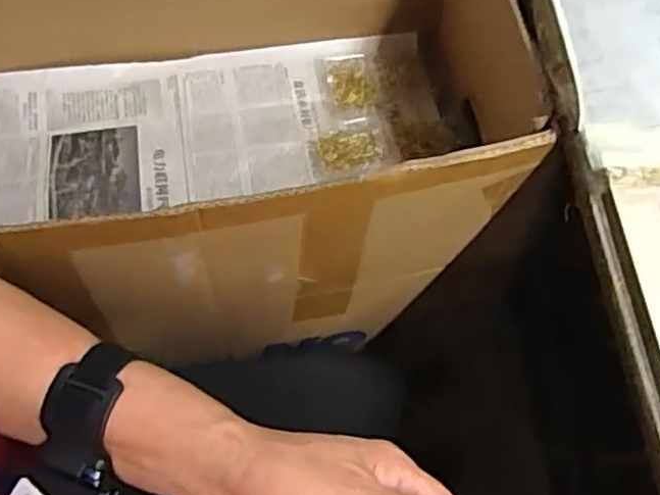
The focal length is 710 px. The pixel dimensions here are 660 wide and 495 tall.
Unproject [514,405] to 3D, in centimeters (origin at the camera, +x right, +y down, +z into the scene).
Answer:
(24.6, 21.0, 98.1)

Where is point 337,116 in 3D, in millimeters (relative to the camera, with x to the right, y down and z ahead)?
(7, -142, 764)

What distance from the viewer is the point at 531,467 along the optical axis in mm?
956

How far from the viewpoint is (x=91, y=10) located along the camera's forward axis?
28.36 inches

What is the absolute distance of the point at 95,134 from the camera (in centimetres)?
75.5

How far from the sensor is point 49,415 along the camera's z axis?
363 millimetres

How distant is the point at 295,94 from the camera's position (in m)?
0.79

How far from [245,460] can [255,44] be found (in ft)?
1.89

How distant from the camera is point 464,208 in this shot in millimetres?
523

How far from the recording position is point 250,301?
0.58 m

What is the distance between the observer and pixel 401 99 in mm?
793

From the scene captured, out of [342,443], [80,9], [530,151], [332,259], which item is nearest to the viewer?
[342,443]

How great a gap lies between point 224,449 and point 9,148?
53.8 centimetres

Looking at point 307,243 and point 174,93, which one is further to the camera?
point 174,93

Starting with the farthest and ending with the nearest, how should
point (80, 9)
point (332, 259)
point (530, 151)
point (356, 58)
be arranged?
point (356, 58) > point (80, 9) > point (332, 259) > point (530, 151)

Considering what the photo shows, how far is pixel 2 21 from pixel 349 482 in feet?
2.00

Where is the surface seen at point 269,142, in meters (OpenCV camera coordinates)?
(-0.065, -0.114, 0.761)

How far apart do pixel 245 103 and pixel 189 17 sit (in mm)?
110

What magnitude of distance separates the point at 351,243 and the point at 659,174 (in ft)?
0.69

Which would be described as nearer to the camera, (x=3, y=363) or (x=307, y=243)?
(x=3, y=363)

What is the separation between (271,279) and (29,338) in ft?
0.71

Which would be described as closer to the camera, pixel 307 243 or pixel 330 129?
pixel 307 243

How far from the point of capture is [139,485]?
371mm
